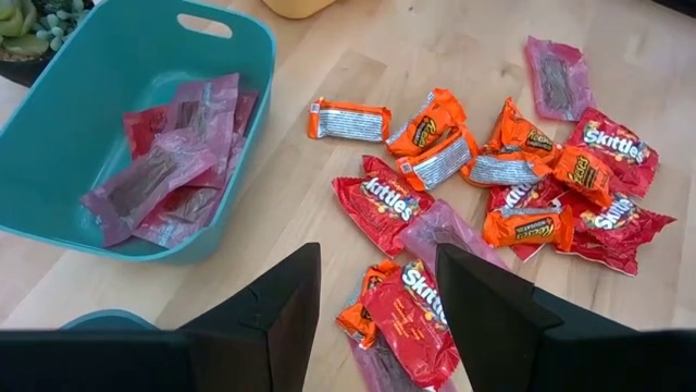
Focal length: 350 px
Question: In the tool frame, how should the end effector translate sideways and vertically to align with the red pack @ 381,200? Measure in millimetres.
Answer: right 15 millimetres, down 49 millimetres

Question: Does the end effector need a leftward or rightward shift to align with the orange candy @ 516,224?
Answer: right

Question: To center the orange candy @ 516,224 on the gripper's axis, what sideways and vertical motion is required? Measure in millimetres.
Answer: right 128 millimetres, down 66 millimetres

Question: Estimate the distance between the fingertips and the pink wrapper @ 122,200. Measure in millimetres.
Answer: 259 millimetres

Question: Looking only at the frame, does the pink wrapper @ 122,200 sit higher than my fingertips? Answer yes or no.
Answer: yes

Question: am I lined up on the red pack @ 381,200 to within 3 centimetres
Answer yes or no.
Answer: no

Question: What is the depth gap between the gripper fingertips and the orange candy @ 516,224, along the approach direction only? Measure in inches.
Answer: 6.8 inches

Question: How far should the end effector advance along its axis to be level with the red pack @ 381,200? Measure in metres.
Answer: 0.187 metres

